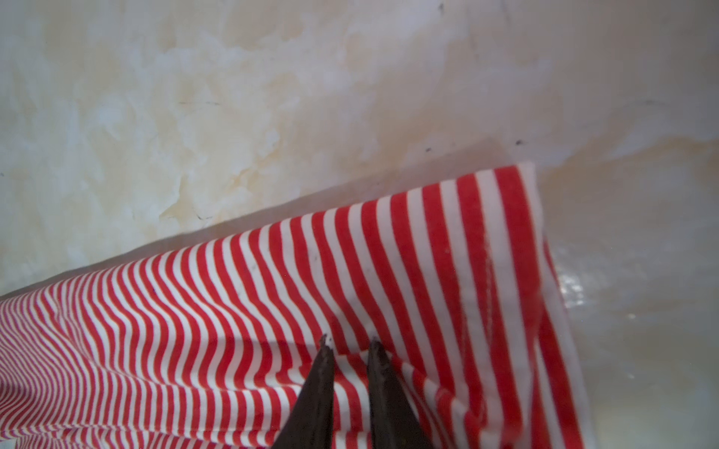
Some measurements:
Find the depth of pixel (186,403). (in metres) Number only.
0.136
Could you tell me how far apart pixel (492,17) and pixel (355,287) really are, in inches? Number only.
3.4
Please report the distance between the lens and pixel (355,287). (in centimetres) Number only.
9.0
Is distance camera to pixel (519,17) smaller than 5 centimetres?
No.
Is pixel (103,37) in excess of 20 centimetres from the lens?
No.
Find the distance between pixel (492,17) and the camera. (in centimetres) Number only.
6.8
